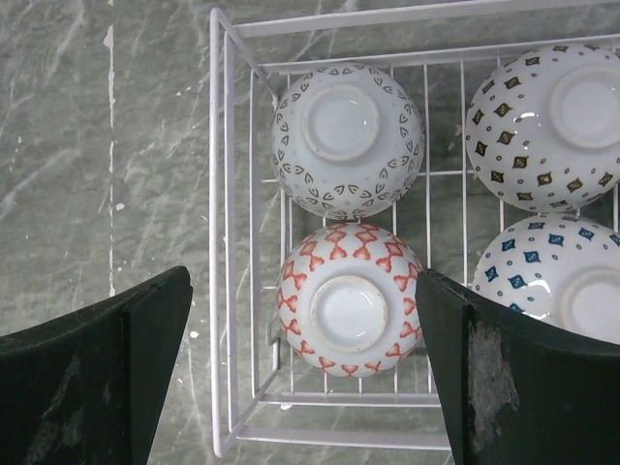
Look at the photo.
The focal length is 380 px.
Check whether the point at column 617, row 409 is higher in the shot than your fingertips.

No.

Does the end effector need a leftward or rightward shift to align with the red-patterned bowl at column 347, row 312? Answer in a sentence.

With respect to the fingers, the red-patterned bowl at column 347, row 312 is located on the right.

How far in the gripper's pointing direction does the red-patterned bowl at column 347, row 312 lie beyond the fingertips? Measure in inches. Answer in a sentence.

The axial distance from the jaws to the red-patterned bowl at column 347, row 312 is 1.2 in.

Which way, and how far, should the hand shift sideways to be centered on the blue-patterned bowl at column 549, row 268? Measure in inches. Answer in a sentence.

Measured left/right from the fingertips, the blue-patterned bowl at column 549, row 268 sits 5.8 in right.

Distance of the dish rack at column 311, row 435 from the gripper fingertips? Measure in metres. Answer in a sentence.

The gap between the jaw tips and the dish rack at column 311, row 435 is about 0.143 m.

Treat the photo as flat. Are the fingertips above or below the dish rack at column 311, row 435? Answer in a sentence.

In the photo, the fingertips are above the dish rack at column 311, row 435.

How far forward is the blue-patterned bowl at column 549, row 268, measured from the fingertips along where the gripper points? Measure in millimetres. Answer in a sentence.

For the fingertips to be even with the blue-patterned bowl at column 549, row 268, the arm must advance 48 mm.

